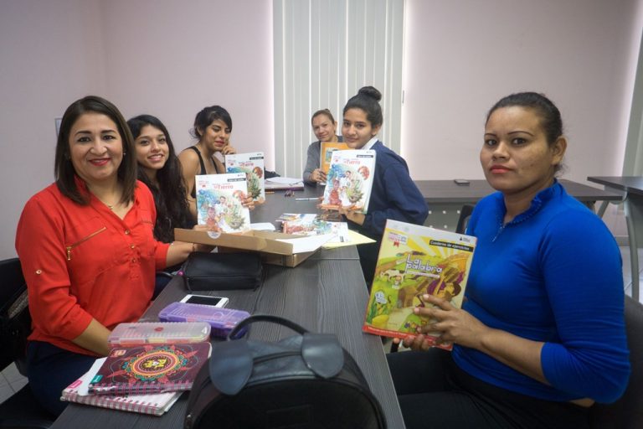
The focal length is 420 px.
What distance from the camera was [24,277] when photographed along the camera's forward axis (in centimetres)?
142

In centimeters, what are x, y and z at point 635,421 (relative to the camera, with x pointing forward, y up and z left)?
(89, -44, -67)

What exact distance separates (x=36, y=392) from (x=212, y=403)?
101cm

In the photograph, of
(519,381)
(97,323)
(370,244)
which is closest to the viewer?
(519,381)

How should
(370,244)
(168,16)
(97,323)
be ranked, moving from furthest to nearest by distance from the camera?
(168,16) → (370,244) → (97,323)

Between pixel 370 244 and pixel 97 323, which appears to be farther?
pixel 370 244

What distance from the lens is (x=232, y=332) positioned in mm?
820

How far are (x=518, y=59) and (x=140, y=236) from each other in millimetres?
4675

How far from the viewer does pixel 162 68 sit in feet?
15.2

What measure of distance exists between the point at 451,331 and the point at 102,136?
4.45ft

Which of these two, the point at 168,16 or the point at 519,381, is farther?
the point at 168,16

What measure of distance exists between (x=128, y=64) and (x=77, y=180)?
3712mm

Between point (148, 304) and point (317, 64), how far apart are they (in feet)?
12.1

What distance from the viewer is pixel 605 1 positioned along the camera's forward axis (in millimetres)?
4605

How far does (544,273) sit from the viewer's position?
102cm

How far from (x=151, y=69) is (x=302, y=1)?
183 cm

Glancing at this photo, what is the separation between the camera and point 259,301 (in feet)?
4.37

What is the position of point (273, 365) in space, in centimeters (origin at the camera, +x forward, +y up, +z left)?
(64, -23, 7)

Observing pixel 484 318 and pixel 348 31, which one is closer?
pixel 484 318

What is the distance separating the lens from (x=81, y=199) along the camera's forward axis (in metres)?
1.43

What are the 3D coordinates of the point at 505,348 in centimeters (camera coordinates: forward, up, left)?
(106, -34, -47)

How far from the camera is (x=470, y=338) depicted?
3.61 feet

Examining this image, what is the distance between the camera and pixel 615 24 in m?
4.66
